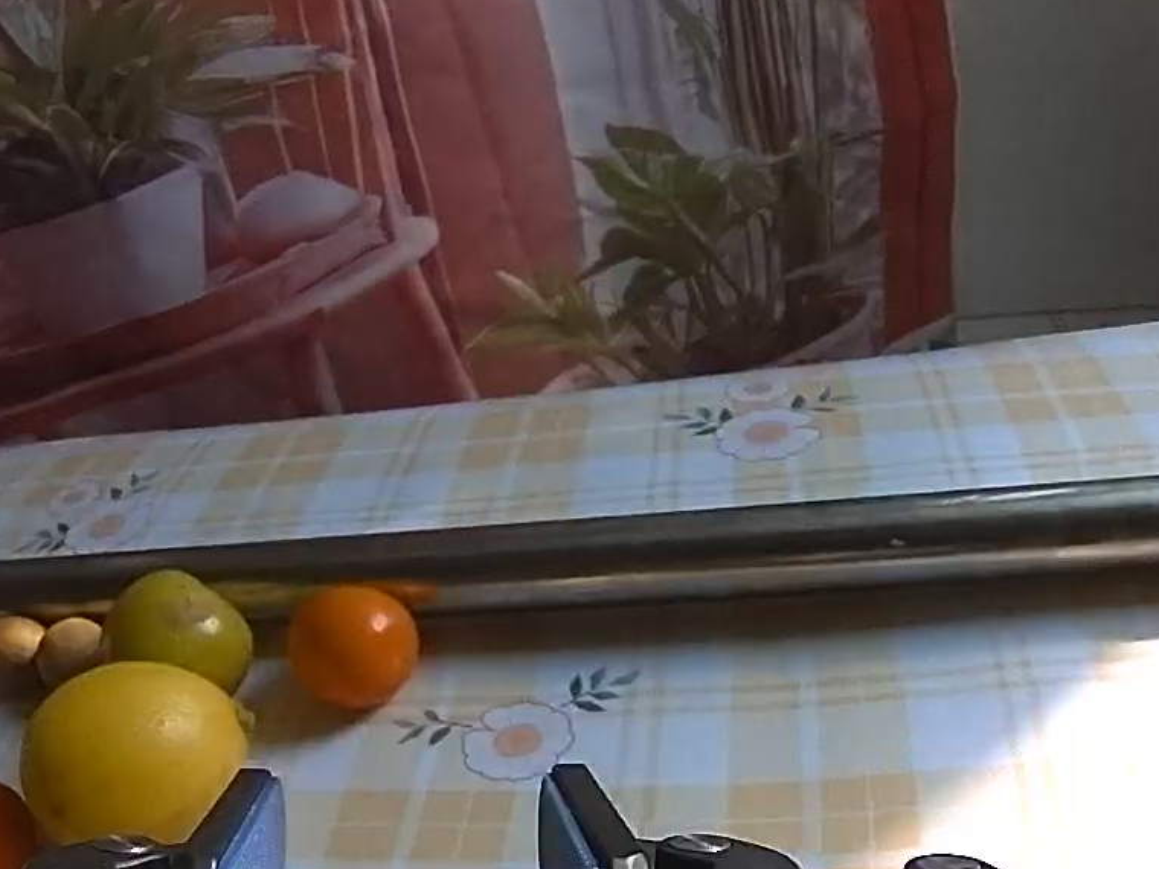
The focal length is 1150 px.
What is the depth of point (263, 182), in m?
0.713
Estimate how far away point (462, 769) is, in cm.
31.1
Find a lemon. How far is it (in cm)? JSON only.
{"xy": [134, 749], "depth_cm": 28.4}
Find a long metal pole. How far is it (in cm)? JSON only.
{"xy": [828, 555], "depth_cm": 31.2}
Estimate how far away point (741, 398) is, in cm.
43.6
